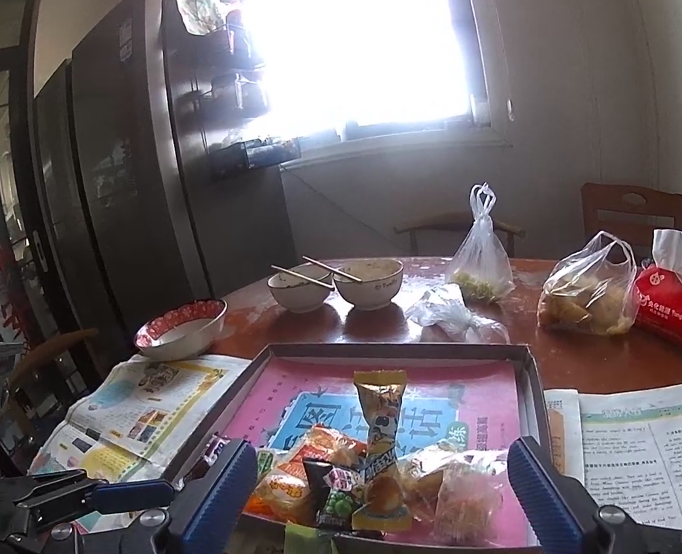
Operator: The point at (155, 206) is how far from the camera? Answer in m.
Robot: Approximately 0.930 m
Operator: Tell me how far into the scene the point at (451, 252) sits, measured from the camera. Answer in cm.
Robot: Approximately 134.4 cm
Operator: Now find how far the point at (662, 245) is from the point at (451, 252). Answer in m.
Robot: Approximately 1.003 m
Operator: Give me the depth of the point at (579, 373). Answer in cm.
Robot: Approximately 32.1 cm
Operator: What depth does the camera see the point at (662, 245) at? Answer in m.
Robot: Approximately 0.342 m
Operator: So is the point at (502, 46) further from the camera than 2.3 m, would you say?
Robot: No
